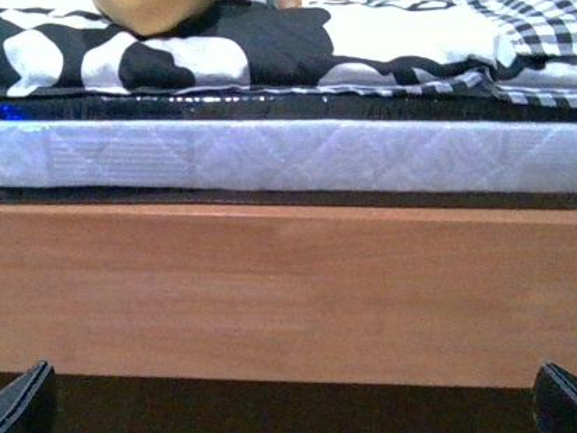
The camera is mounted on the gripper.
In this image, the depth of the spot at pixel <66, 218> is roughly 39.6 centimeters.
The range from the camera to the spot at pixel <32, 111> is 38.9 centimeters.
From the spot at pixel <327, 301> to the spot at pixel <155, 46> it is 22.9 centimeters.
